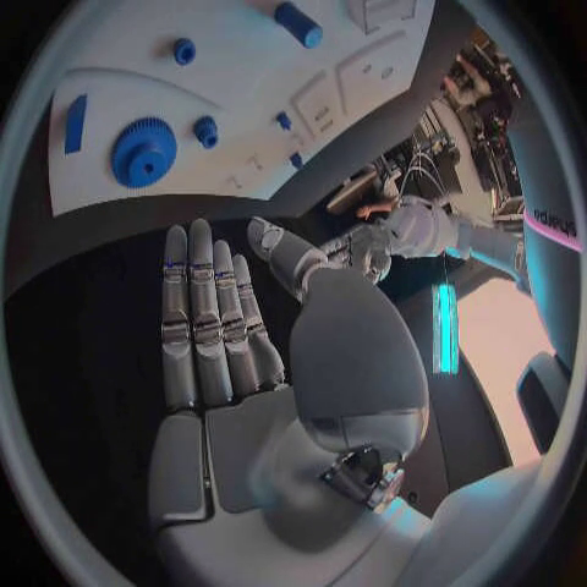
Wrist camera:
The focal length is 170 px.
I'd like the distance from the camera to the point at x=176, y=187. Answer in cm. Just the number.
16
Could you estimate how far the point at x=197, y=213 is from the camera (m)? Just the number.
0.26
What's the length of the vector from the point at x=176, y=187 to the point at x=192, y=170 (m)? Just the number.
0.03
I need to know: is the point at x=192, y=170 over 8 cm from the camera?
Yes.
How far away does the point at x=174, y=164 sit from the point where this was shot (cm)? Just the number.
13
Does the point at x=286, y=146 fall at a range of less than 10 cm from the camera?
No.
